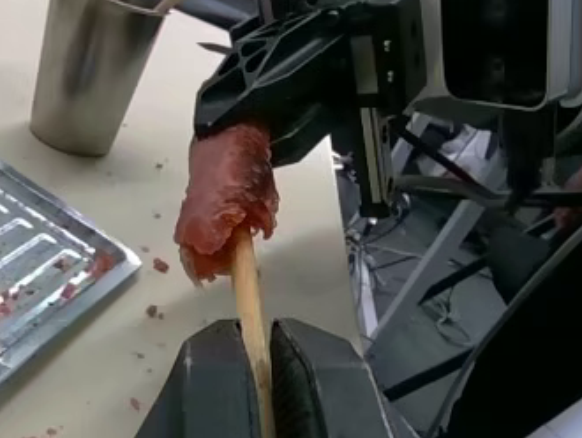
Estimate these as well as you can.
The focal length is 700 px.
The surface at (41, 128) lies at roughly 379 millimetres from the camera.
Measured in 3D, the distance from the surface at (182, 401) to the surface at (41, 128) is 340 millimetres.
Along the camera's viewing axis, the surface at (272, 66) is 197 millimetres out.
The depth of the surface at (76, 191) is 344 millimetres.
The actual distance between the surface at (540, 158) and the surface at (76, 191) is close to 214 millimetres.
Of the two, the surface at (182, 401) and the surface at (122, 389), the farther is the surface at (122, 389).
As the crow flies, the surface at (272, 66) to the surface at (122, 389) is 121 millimetres.
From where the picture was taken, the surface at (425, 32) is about 244 millimetres away.
